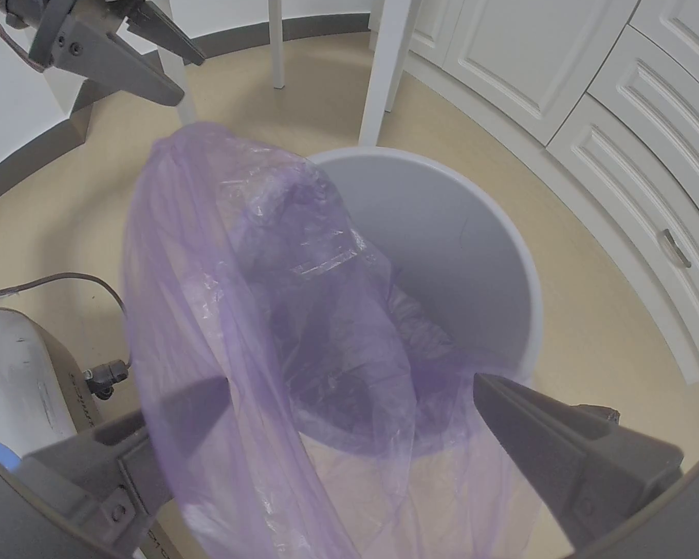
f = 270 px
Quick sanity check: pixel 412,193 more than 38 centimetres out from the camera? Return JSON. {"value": false}
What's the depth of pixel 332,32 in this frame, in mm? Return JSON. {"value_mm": 870}
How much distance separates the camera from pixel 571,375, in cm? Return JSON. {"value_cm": 39.3}
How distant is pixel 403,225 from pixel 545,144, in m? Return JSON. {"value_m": 0.579}
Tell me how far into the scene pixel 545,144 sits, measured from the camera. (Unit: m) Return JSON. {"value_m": 0.531}
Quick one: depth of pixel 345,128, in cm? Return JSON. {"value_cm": 58.7}
